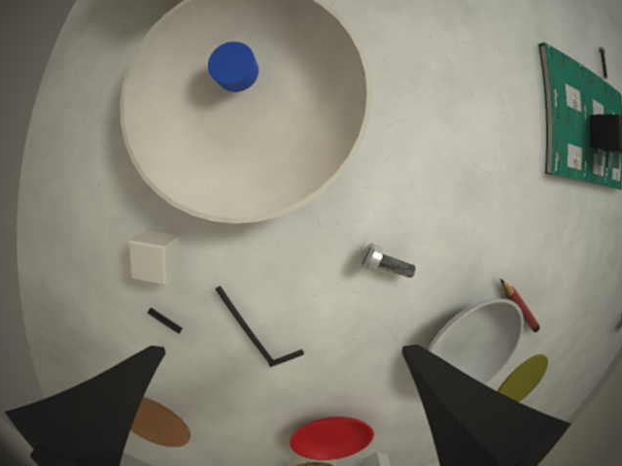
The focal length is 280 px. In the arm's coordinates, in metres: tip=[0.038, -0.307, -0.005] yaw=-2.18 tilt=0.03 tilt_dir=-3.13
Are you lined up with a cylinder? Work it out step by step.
Cylinder: pixel (233, 66)
Spot straight below the gripper: (285, 270)
Error right in the picture ≈ -0.023 m
Error up in the picture ≈ 0.131 m
Picture right, in the arm's axes = (cos(yaw), sin(yaw)) = (cos(-2.18), sin(-2.18)) = (-0.572, -0.820)
Picture up, in the arm's axes = (-sin(yaw), cos(yaw)) = (0.820, -0.572)
Move = error right × picture right + error up × picture up = -0.023 × (-0.572, -0.820) + 0.131 × (0.820, -0.572) = (0.121, -0.056) m
New position = tip + move = (0.038, -0.307) + (0.121, -0.056) = (0.159, -0.363) m
Length of the move = √(0.121² + (-0.056)²) = 0.133 m
Lined up (within 0.02 m)? 0.133 ≥ 0.02, so no
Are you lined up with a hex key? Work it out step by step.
Hex key: pixel (253, 335)
Spot straight below the gripper: (285, 270)
Error right in the picture ≈ -0.027 m
Error up in the picture ≈ -0.053 m
Picture right, in the arm's axes = (cos(yaw), sin(yaw)) = (cos(-2.18), sin(-2.18)) = (-0.572, -0.820)
Picture up, in the arm's axes = (-sin(yaw), cos(yaw)) = (0.820, -0.572)
Move = error right × picture right + error up × picture up = -0.027 × (-0.572, -0.820) + (-0.053) × (0.820, -0.572) = (-0.028, 0.052) m
New position = tip + move = (0.038, -0.307) + (-0.028, 0.052) = (0.010, -0.255) m
Length of the move = √((-0.028)² + 0.052²) = 0.059 m
Lined up (within 0.02 m)? 0.059 ≥ 0.02, so no
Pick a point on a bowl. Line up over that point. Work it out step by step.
Bowl: pixel (256, 126)
Spot straight below the gripper: (285, 270)
Error right in the picture ≈ -0.014 m
Error up in the picture ≈ 0.097 m
Picture right, in the arm's axes = (cos(yaw), sin(yaw)) = (cos(-2.18), sin(-2.18)) = (-0.572, -0.820)
Picture up, in the arm's axes = (-sin(yaw), cos(yaw)) = (0.820, -0.572)
Move = error right × picture right + error up × picture up = -0.014 × (-0.572, -0.820) + 0.097 × (0.820, -0.572) = (0.088, -0.044) m
New position = tip + move = (0.038, -0.307) + (0.088, -0.044) = (0.126, -0.351) m
Length of the move = √(0.088² + (-0.044)²) = 0.098 m
Lined up to begin with (within 0.02 m)? 0.098 ≥ 0.02, so no
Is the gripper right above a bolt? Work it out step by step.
Bolt: pixel (385, 262)
Spot straight below the gripper: (285, 270)
Error right in the picture ≈ 0.068 m
Error up in the picture ≈ 0.008 m
Picture right, in the arm's axes = (cos(yaw), sin(yaw)) = (cos(-2.18), sin(-2.18)) = (-0.572, -0.820)
Picture up, in the arm's axes = (-sin(yaw), cos(yaw)) = (0.820, -0.572)
Move = error right × picture right + error up × picture up = 0.068 × (-0.572, -0.820) + 0.008 × (0.820, -0.572) = (-0.032, -0.060) m
New position = tip + move = (0.038, -0.307) + (-0.032, -0.060) = (0.006, -0.367) m
Length of the move = √((-0.032)² + (-0.060)²) = 0.068 m
Lined up (within 0.02 m)? 0.068 ≥ 0.02, so no
